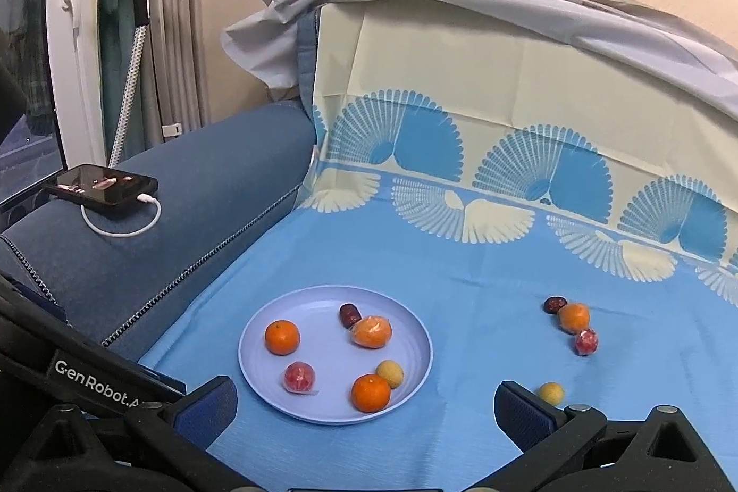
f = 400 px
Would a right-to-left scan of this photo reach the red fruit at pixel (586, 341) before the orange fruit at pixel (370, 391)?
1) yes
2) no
1) yes
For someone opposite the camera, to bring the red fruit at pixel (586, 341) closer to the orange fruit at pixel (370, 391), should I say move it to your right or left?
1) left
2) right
2) right
